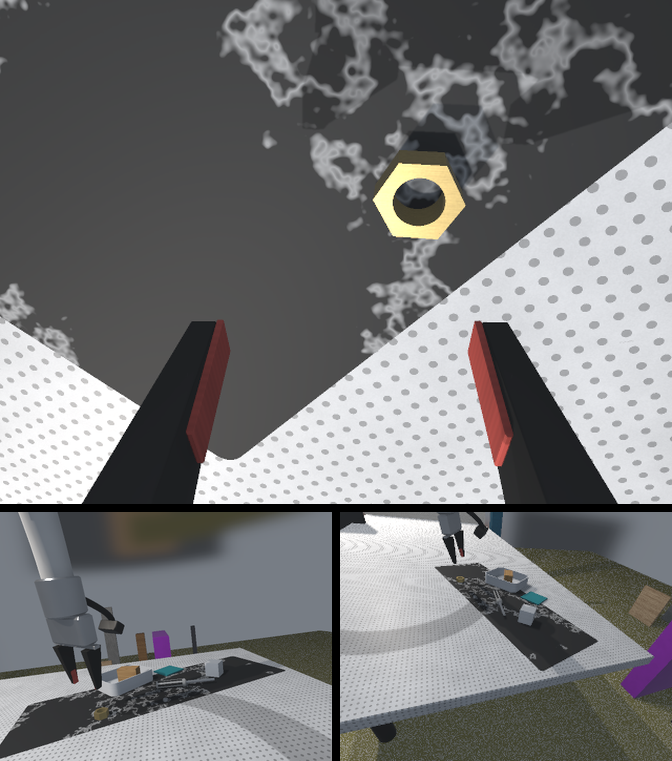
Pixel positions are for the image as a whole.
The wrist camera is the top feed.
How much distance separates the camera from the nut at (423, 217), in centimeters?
17.1 cm

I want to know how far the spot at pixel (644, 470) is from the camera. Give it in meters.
0.227 m

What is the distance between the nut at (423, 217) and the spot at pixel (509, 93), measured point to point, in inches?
1.9 in

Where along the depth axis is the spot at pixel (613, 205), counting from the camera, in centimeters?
16.9 cm

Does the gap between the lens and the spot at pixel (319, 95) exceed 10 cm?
yes

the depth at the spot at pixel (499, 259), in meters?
0.184 m

